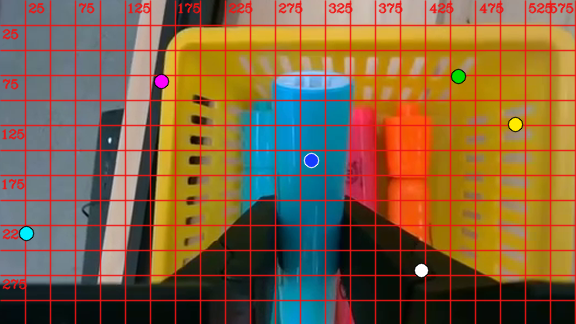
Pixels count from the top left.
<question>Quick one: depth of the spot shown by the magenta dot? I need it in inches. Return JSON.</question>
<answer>{"answer_in": 6.2}</answer>
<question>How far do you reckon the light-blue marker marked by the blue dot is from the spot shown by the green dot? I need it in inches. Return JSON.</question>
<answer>{"answer_in": 2.6}</answer>
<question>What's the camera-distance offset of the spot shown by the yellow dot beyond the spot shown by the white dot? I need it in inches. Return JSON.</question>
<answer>{"answer_in": 1.8}</answer>
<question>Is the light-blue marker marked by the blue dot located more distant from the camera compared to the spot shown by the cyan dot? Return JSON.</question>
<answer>{"answer": false}</answer>
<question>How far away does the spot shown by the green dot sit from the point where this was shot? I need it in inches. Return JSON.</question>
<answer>{"answer_in": 4.5}</answer>
